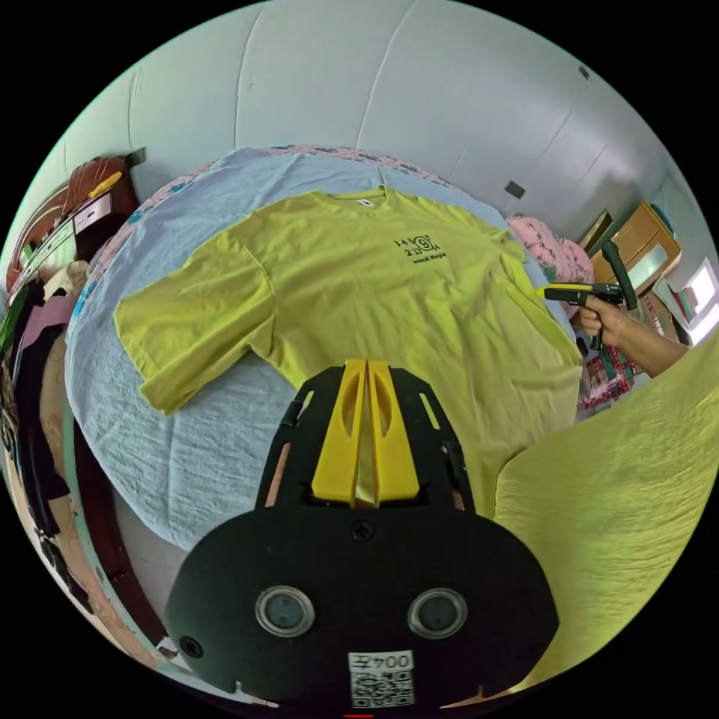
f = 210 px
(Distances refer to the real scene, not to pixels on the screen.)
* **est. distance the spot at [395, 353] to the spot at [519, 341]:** 269 millimeters
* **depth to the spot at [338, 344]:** 244 millimeters
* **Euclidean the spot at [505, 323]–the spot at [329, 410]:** 391 millimeters
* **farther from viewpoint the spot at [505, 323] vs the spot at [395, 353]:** the spot at [505, 323]
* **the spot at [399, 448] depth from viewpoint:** 73 millimeters
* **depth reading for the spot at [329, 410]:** 87 millimeters
